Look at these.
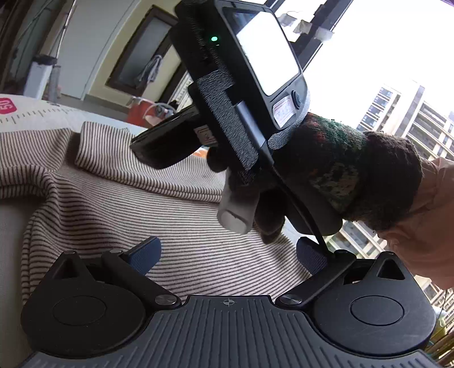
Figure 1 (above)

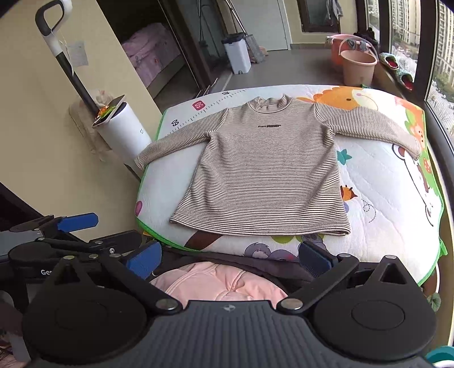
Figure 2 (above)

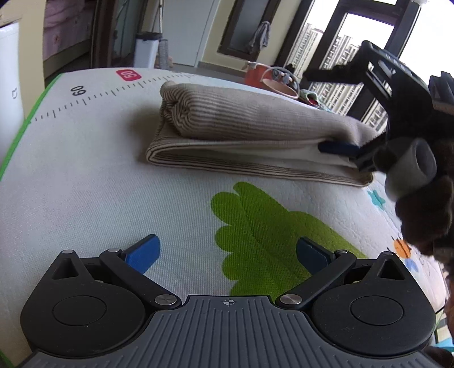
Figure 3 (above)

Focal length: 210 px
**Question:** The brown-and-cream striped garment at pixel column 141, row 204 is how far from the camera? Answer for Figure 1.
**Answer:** 23.0 centimetres

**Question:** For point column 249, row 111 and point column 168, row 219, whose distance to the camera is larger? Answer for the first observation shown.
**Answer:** point column 168, row 219

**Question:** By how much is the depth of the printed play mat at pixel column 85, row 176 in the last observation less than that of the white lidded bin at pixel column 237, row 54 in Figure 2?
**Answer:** 146.3 centimetres

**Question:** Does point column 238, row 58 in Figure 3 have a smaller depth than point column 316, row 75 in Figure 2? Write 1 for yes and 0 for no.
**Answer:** 0

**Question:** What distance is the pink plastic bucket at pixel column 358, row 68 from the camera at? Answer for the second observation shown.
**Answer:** 109.6 centimetres

